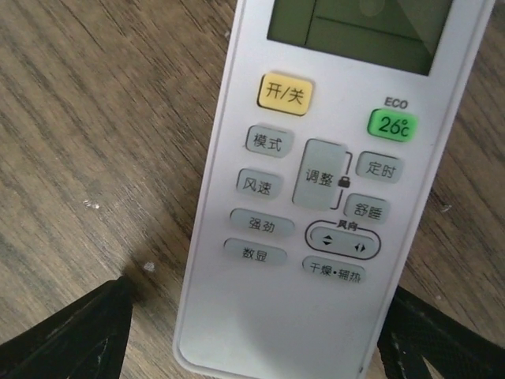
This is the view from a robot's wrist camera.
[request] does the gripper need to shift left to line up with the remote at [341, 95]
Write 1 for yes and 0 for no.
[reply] 0
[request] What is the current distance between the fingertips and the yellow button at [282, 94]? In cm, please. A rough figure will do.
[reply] 6 centimetres
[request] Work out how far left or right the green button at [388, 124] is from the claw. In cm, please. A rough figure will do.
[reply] right 3 centimetres
